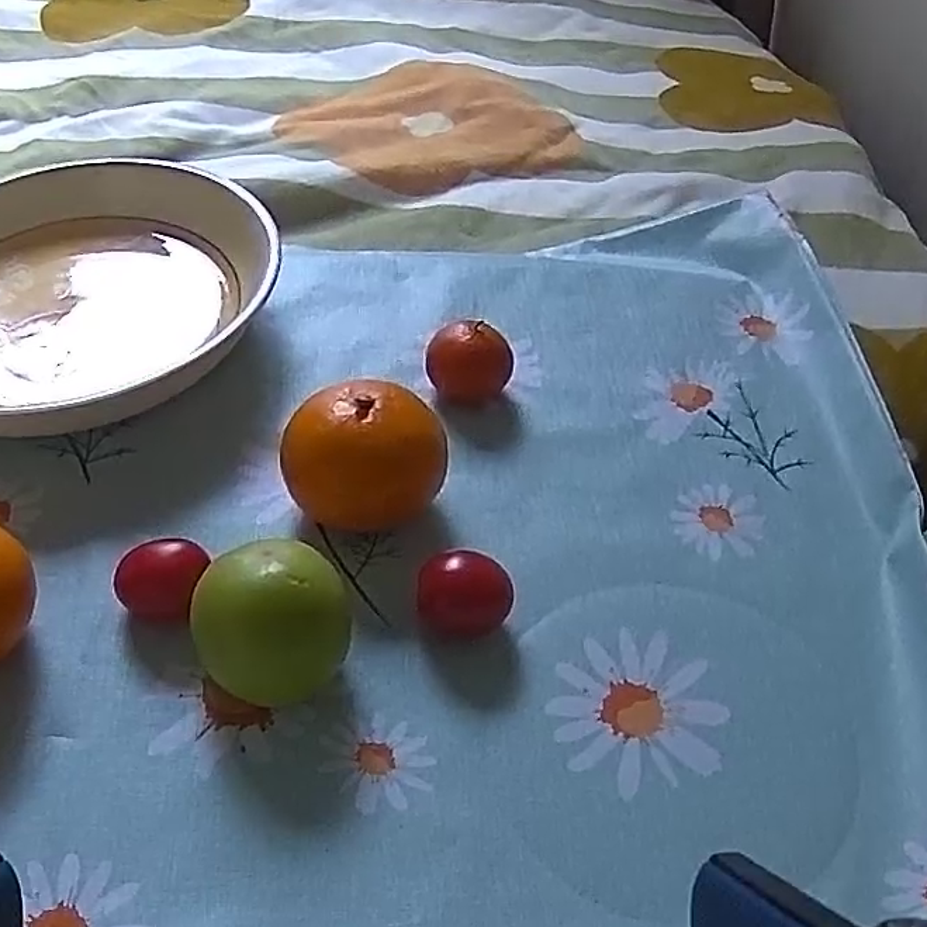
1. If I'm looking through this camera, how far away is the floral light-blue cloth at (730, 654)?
Depth: 36.6cm.
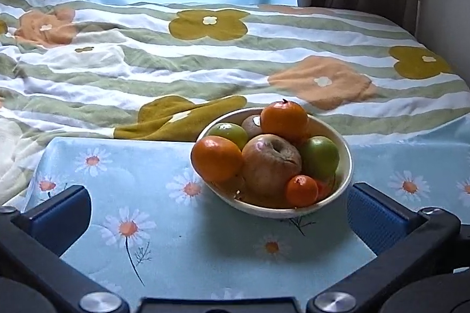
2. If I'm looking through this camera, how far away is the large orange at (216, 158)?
Depth: 42.9cm.
